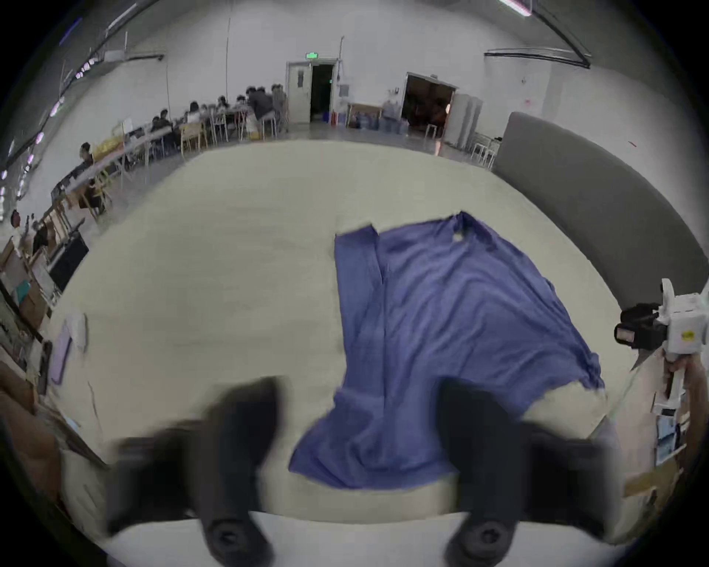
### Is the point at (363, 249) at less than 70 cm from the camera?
Yes

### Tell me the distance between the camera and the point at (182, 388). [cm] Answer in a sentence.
From the viewpoint of this photo, the point at (182, 388) is 18.5 cm away.

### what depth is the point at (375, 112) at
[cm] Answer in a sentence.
Seen from the camera, the point at (375, 112) lies at a depth of 466.4 cm.

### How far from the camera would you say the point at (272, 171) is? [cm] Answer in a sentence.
The camera sees the point at (272, 171) at a depth of 65.2 cm.

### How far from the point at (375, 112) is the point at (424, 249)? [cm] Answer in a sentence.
Between the point at (424, 249) and the point at (375, 112), the distance is 647.0 cm.

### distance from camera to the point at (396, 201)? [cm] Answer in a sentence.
The point at (396, 201) appears at a camera distance of 54.1 cm.

